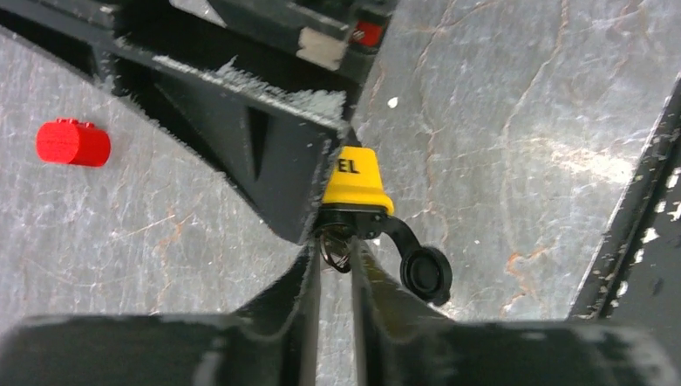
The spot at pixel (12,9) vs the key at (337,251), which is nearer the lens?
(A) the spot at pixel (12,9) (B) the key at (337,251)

(A)

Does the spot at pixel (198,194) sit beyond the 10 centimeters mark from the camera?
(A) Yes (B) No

(A)

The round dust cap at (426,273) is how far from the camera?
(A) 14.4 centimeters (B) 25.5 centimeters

(A)

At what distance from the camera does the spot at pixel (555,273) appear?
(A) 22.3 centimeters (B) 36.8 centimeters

(A)

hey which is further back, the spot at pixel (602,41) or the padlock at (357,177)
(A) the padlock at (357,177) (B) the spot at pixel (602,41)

(B)

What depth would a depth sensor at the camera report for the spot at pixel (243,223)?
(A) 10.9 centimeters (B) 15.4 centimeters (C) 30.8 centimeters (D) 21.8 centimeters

(C)

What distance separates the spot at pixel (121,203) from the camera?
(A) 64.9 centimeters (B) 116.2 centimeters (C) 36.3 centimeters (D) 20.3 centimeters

(C)

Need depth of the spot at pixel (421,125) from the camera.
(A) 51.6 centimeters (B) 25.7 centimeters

(B)

